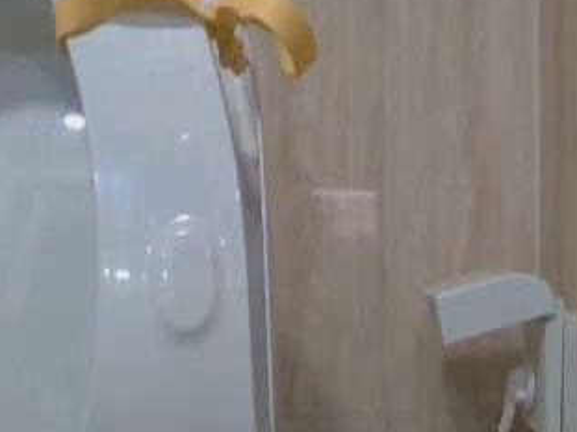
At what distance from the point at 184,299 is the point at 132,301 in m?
0.027

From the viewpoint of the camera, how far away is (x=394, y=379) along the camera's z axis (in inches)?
23.94

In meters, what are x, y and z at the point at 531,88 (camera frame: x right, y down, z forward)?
(0.261, -0.103, 0.623)

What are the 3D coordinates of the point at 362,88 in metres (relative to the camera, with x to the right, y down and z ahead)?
(0.081, -0.101, 0.642)

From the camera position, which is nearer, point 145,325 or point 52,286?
point 145,325

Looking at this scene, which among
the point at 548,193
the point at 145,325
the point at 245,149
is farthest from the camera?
the point at 548,193

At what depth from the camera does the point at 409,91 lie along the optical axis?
2.085 ft

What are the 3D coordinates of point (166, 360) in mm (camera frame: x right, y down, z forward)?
(-61, 55, 306)

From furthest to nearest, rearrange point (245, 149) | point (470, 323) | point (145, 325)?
point (470, 323)
point (245, 149)
point (145, 325)

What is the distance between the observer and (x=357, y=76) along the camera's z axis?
0.644 metres

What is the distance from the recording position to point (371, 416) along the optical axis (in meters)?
0.609

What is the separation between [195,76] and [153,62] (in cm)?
2.5

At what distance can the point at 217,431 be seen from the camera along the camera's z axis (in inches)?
11.80

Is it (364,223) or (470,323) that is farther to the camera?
(364,223)

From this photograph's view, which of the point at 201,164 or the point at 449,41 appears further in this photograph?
the point at 449,41

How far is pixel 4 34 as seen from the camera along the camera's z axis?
434 millimetres

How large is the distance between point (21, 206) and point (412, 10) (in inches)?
16.41

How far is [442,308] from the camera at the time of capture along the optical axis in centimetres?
55.0

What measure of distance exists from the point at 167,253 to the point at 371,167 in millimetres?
352

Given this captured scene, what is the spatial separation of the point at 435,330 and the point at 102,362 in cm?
39.1

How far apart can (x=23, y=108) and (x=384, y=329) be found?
0.361m

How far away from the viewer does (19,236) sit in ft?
1.374

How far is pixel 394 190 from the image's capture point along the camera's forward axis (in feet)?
2.051
